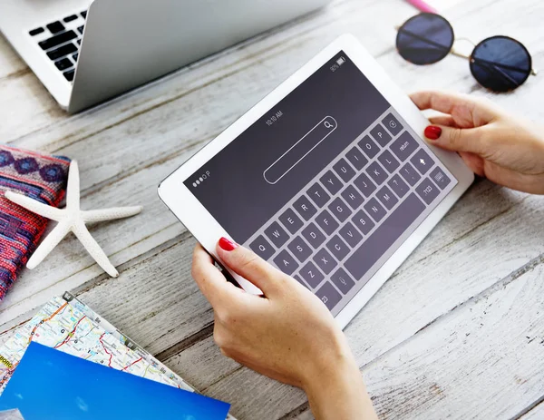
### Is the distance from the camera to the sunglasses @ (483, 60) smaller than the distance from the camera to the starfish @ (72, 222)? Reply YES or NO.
NO

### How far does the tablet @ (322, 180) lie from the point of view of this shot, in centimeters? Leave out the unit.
61.3

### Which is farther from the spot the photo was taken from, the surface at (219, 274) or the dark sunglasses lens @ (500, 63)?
dark sunglasses lens @ (500, 63)

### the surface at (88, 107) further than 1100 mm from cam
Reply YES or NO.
NO

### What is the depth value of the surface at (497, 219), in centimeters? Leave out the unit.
66.2

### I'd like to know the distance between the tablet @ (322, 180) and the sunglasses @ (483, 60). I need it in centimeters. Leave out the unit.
23.2

